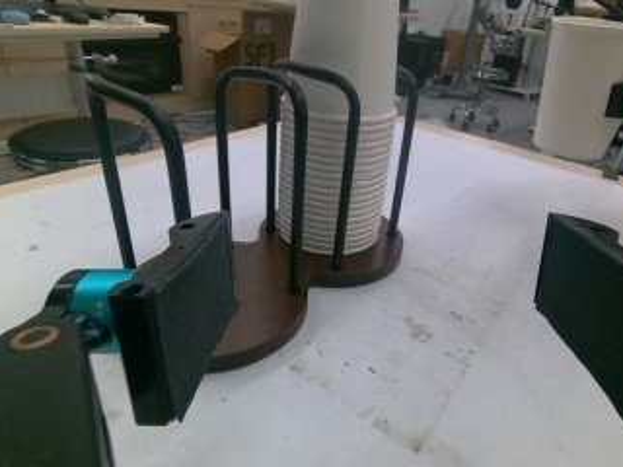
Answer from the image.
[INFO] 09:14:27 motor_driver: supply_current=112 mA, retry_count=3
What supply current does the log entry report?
112 mA
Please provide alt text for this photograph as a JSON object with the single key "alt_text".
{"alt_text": "A robot gripper open above a white tabletop, facing a dark wooden rack with black metal rods and a stack of white cups."}
For this image, is the spot at (133, 49) less than 200 cm away from the camera?
Nope
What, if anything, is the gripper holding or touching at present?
The gripper does not appear to be holding anything, as the space between its jaws is open.
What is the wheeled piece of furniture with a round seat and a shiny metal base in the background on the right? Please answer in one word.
Stool
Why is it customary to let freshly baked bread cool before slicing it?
Cooling allows the crumb to set, so that the bread slices cleanly rather than becoming gummy.
Which is closest to the camera between the spot at (281, 71) and the spot at (273, 127)?
The spot at (281, 71)
How far away does the holder at (257, 292) sit from the point where this was shot?
25.2 cm
